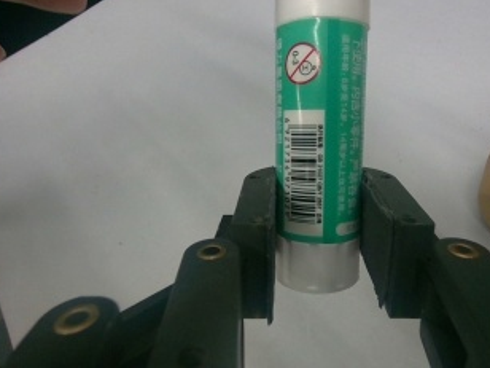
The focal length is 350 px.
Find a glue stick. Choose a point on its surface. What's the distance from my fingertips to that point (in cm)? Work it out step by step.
Where the fingertips would meet: at (314, 202), depth ≈ 11.2 cm
Glue stick: at (322, 11), depth ≈ 8.1 cm
Ahead = object depth - fingertip depth = 8.1 - 11.2 = -3.1 cm
Right of the fingertips ≈ -0.1 cm
Down from the fingertips ≈ -4.7 cm
Straight-line distance = √(ahead² + right² + down²) = √((-3.1)² + (-0.1)² + (-4.7)²) = 5.6 cm
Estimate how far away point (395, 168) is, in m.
0.191
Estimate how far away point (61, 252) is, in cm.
20.8
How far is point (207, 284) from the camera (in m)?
0.060
